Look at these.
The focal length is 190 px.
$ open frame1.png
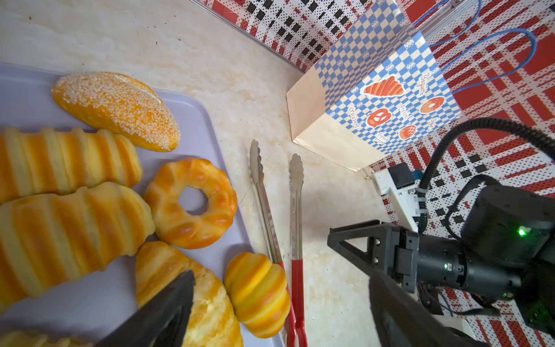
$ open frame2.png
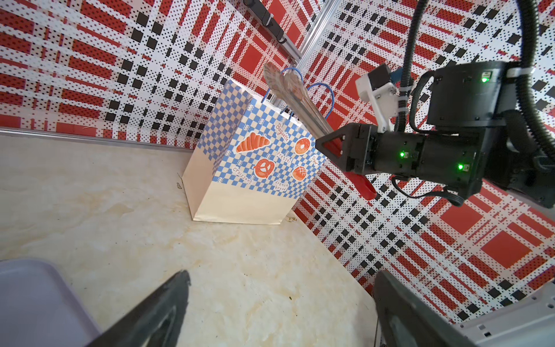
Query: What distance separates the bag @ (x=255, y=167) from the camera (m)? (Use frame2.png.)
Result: It's about 0.428 m away.
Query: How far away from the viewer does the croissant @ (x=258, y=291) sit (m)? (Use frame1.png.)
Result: 0.210 m from the camera.
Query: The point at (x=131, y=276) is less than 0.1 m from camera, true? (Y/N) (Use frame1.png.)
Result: N.
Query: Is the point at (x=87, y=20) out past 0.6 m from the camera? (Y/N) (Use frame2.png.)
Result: N.
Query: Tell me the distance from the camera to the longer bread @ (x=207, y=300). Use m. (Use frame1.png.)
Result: Its depth is about 0.177 m.
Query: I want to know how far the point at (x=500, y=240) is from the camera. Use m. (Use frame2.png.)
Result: Somewhere near 0.516 m.
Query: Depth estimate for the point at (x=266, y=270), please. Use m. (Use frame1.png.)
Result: About 0.227 m from the camera.
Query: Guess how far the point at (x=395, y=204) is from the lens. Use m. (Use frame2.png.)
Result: Its depth is about 0.636 m.
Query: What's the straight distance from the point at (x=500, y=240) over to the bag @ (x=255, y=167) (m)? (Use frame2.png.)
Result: About 0.670 m, straight-line.
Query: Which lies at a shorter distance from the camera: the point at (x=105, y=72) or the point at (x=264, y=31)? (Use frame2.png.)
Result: It looks like the point at (x=105, y=72) is nearer.
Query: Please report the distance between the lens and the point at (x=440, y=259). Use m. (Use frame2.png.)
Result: Around 0.578 m.
